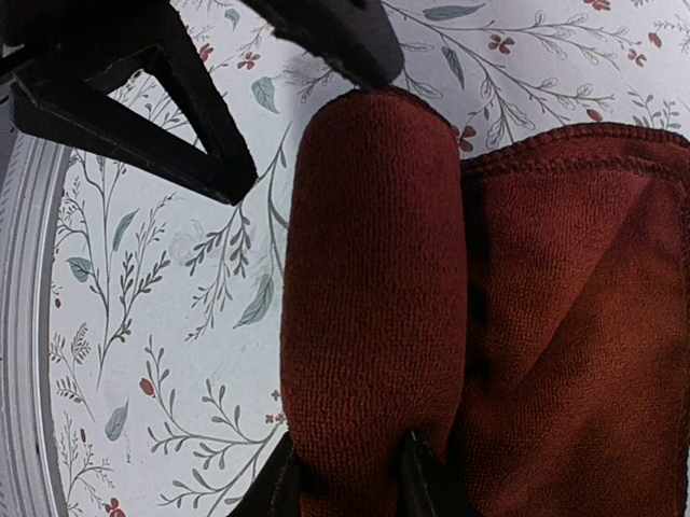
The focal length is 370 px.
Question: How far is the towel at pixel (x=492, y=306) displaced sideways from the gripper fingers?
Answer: 4.2 cm to the right

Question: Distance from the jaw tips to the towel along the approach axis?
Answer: roughly 2.3 cm

